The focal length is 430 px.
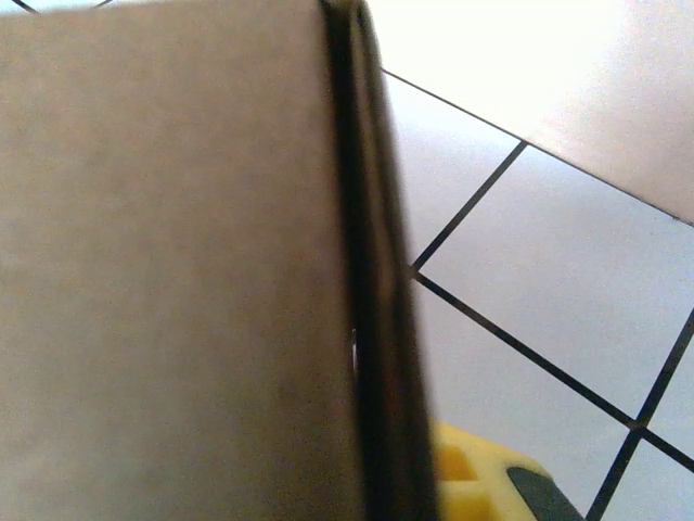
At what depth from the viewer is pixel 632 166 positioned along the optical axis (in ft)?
0.62

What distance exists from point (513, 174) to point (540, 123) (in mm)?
28

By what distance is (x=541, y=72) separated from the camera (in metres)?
0.22

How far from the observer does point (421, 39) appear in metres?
0.24

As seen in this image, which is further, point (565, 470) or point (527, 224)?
point (527, 224)

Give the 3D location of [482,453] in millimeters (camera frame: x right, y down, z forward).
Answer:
(21, 29, 66)

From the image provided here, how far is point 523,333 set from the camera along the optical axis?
17.0 centimetres

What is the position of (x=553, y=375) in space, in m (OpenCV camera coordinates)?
(0.078, 0.042, 0.161)

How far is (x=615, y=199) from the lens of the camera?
199 millimetres

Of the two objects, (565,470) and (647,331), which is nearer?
(565,470)

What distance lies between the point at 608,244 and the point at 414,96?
0.416 ft

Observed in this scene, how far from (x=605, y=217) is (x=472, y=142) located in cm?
7.3

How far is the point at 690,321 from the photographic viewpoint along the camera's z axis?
0.17m

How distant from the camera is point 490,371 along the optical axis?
0.16 meters

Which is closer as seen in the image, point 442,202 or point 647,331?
point 647,331

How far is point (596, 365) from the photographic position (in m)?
0.16

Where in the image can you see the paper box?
(163, 271)

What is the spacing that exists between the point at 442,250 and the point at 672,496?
0.12m
